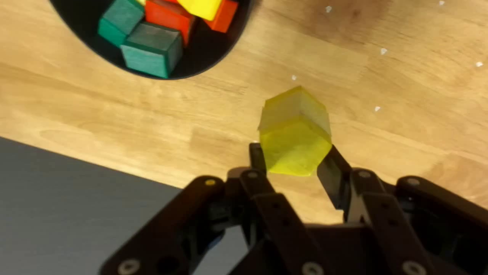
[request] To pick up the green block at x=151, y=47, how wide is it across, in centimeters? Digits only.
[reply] 4.8
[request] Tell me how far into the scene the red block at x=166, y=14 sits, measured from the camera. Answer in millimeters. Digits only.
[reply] 244
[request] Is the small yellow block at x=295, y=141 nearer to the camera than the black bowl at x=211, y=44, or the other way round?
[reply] small yellow block
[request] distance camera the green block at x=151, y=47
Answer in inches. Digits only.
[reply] 9.3
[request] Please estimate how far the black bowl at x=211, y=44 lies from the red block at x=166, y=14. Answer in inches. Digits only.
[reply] 1.8
